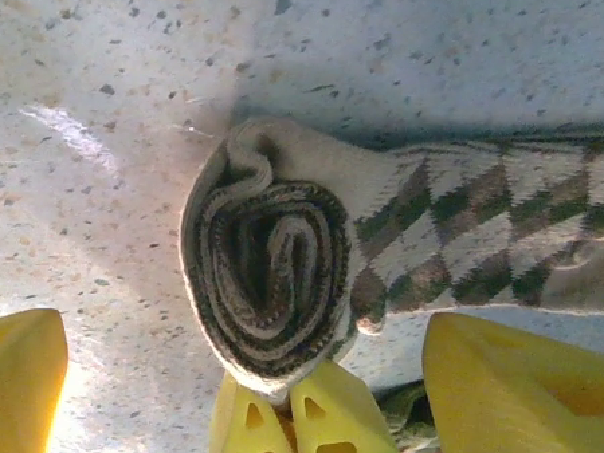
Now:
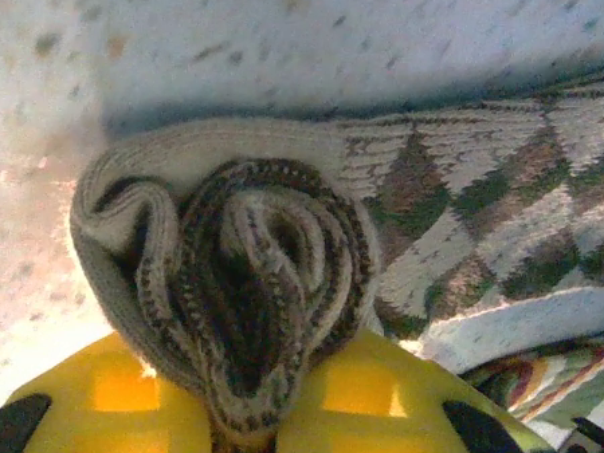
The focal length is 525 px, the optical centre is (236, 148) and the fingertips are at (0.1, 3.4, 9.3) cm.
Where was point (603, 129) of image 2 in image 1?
[536, 174]
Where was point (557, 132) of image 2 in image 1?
[506, 169]
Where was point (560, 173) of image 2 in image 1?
[505, 201]
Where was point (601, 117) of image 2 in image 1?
[536, 166]
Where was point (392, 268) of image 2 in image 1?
[386, 250]
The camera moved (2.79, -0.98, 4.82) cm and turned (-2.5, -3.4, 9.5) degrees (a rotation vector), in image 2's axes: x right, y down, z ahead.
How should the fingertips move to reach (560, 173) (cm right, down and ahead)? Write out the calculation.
Match in image 1: (505, 201)
Lens distortion: small
Without the rotation = (505, 201) rotated by (2.5, 3.4, -9.5) degrees = (548, 130)
Disparity in y = 130 - 173 = -43 px
Pixels from centre = 130 - 148 = -18 px
Depth = (focal length · move down - pixels from centre · move ahead) / disparity = (525 · (-0.98) - (-18) · 4.82) / (-43) = (-514.5 - (-86.76)) / (-43) = -427.74 / (-43) = 9.9 cm
Right of the camera = (x - centre x) · depth / focal length = (560 - 236) · 9.9 / 525 = 6.1 cm
Down from the camera = (y - centre y) · depth / focal length = (173 - 148) · 9.9 / 525 = 0.5 cm
From the fingertips = (right, down, depth) - fingertips = (6.1, 0.5, 9.9) - (0.1, 3.4, 9.3) = (6.0, -2.9, 0.6) cm
Would the fingertips close on that exact spot? no
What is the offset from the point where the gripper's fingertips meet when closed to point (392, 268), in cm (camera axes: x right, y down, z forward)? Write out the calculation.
Match in image 1: (386, 250)
Lens distortion: small
Without the rotation = (386, 250) rotated by (2.5, 3.4, -9.5) degrees = (432, 199)
Disparity in y = 199 - 268 = -69 px
Pixels from centre = 199 - 148 = 51 px
Depth = (focal length · move down - pixels from centre · move ahead) / disparity = (525 · (-0.98) - 51 · 4.82) / (-69) = (-514.5 - 245.82) / (-69) = -760.32 / (-69) = 11.0 cm
Right of the camera = (x - centre x) · depth / focal length = (392 - 236) · 11.0 / 525 = 3.3 cm
Down from the camera = (y - centre y) · depth / focal length = (268 - 148) · 11.0 / 525 = 2.5 cm
From the fingertips = (right, down, depth) - fingertips = (3.3, 2.5, 11.0) - (0.1, 3.4, 9.3) = (3.2, -0.9, 1.7) cm
Would the fingertips close on that exact spot? no
